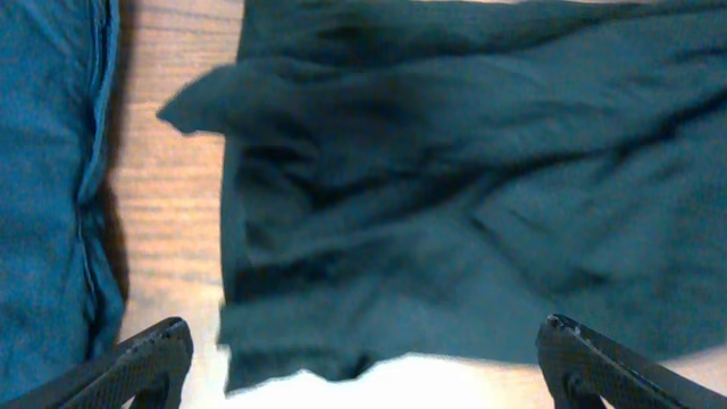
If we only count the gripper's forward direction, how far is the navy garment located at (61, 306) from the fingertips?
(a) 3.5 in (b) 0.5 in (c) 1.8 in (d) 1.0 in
a

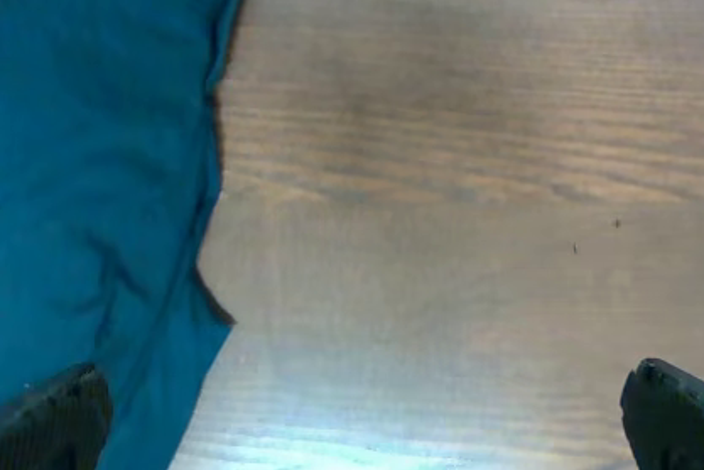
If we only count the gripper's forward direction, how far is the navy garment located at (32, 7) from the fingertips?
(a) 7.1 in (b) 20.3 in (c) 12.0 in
c

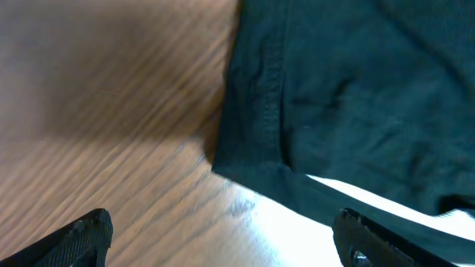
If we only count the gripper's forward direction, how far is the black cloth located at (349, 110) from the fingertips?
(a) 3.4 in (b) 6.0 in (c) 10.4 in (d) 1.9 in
a

